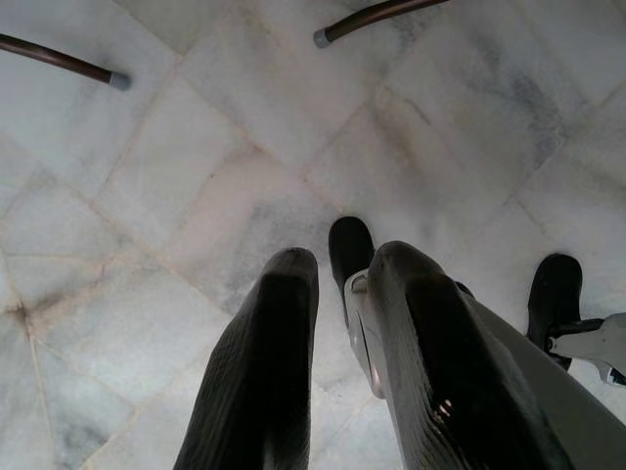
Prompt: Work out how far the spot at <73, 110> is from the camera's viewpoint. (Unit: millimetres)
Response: 640

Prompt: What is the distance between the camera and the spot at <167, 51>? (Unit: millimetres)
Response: 629

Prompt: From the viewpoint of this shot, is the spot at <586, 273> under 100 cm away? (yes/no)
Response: Yes.

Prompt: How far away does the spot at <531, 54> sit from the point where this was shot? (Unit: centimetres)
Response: 61.4

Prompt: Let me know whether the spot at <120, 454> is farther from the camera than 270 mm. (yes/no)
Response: Yes.

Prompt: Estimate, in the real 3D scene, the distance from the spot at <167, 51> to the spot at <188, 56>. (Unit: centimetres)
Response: 3.4

